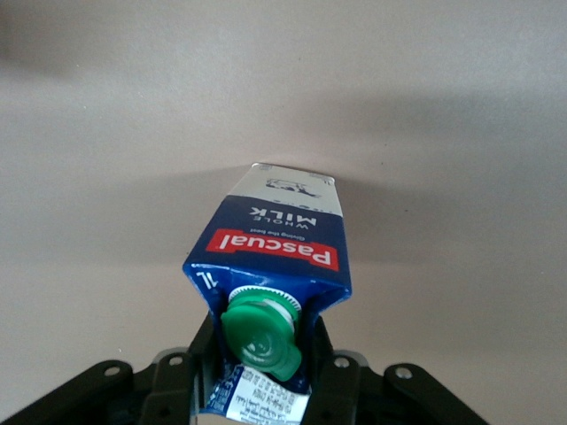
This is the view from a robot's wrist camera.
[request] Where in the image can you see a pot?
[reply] This image doesn't seem to have a pot in it.
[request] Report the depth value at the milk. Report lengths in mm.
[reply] 136 millimeters
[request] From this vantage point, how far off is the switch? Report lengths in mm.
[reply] I can't see the switch here.
